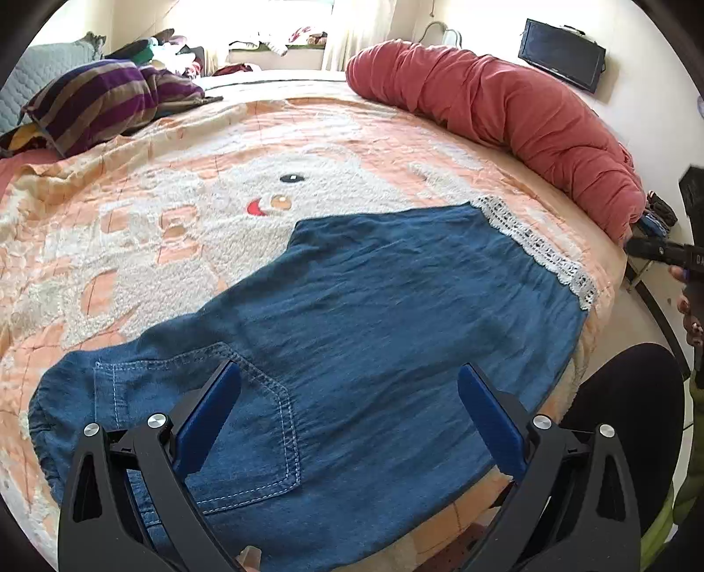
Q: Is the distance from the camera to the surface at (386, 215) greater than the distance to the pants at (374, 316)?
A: Yes
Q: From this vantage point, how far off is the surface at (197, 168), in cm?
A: 32.8 centimeters
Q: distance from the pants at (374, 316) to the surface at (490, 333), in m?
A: 0.092 meters
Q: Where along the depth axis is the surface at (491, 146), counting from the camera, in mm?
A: 628 millimeters
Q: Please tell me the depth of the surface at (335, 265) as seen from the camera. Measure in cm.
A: 20.9 centimeters
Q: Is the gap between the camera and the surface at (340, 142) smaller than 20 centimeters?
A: No
